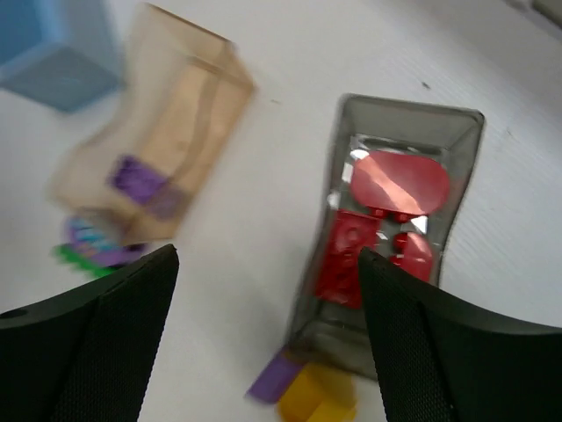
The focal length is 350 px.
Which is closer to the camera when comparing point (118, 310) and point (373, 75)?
point (118, 310)

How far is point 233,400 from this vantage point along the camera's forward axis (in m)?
0.277

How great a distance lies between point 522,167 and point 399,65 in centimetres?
11.4

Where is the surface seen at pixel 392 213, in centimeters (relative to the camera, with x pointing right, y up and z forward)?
(7.4, 0.2, 22.9)

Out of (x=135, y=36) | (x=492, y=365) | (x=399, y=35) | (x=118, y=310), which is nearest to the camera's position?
(x=492, y=365)

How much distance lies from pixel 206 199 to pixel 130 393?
0.200 meters

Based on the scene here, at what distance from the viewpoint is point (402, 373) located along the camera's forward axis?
3.80 inches

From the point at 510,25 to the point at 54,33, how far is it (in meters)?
0.332

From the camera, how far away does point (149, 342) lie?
0.398 ft

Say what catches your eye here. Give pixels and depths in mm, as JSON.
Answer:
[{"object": "purple lego", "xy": [136, 180], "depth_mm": 285}, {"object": "tan bin", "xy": [189, 105], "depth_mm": 301}, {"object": "dark grey bin", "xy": [413, 107], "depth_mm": 194}]

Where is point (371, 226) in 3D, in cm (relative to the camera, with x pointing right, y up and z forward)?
(6.1, -0.7, 23.3)

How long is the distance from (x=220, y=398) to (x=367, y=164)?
218 millimetres

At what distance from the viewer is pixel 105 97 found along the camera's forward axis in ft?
1.066

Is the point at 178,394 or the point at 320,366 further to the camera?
the point at 178,394

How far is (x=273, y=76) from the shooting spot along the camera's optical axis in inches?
11.22

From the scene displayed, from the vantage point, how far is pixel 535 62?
0.238 m

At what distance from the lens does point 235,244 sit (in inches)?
11.18

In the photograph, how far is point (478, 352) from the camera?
60 mm
